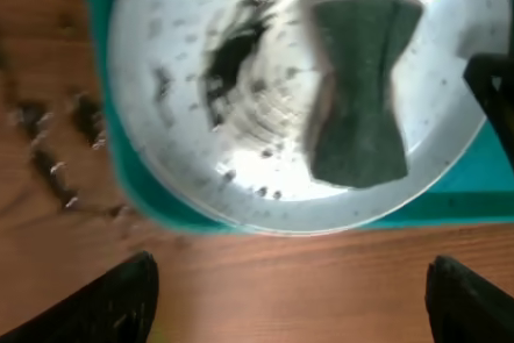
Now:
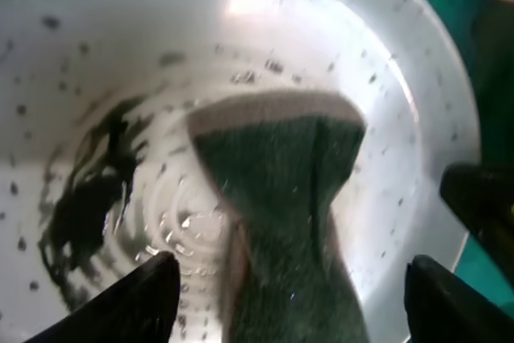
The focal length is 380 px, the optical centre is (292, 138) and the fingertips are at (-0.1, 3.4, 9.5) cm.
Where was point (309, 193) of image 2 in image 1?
[381, 51]
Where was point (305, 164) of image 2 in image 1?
[382, 29]
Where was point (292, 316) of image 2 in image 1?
[360, 133]
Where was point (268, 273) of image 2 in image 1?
[347, 104]
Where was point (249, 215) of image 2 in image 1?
[340, 65]
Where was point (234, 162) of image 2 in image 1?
[337, 23]
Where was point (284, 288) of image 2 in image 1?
[358, 112]
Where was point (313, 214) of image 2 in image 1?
[381, 67]
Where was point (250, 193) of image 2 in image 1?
[344, 47]
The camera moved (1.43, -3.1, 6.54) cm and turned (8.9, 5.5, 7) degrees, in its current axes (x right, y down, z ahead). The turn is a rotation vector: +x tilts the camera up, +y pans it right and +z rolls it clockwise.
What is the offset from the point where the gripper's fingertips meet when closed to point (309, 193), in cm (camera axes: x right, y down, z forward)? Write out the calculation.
Match in image 1: (381, 51)
Lens distortion: small
Corrected for the turn = (381, 51) rotated by (-8.9, -5.5, -7) degrees = (334, 105)
Shift in y = 105 − 193 = -88 px
Pixels from centre = 105 − 138 = -33 px
Depth = (focal length × move down − pixels from centre × move ahead) / shift = (380 × (-3.1) − (-33) × 6.54) / (-88) = (-1178 − (-215.82)) / (-88) = -962.18 / (-88) = 10.9 cm
Right of the camera = (x − centre x) × depth / focal length = (309 − 292) × 10.9 / 380 = 0.5 cm
Down from the camera = (y − centre y) × depth / focal length = (193 − 138) × 10.9 / 380 = 1.6 cm
Offset = (right, down, depth) − fingertips = (0.5, 1.6, 10.9) − (-0.1, 3.4, 9.5) = (0.6, -1.8, 1.4) cm
Is that point where the fingertips would close? no
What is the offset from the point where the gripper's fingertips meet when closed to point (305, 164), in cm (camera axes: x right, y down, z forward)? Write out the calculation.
Match in image 1: (382, 29)
Lens distortion: small
Corrected for the turn = (382, 29) rotated by (-8.9, -5.5, -7) degrees = (332, 84)
Shift in y = 84 − 164 = -80 px
Pixels from centre = 84 − 138 = -54 px
Depth = (focal length × move down − pixels from centre × move ahead) / shift = (380 × (-3.1) − (-54) × 6.54) / (-80) = (-1178 − (-353.16)) / (-80) = -824.84 / (-80) = 10.3 cm
Right of the camera = (x − centre x) × depth / focal length = (305 − 292) × 10.3 / 380 = 0.4 cm
Down from the camera = (y − centre y) × depth / focal length = (164 − 138) × 10.3 / 380 = 0.7 cm
Offset = (right, down, depth) − fingertips = (0.4, 0.7, 10.3) − (-0.1, 3.4, 9.5) = (0.5, -2.7, 0.8) cm
Is that point where the fingertips would close? no
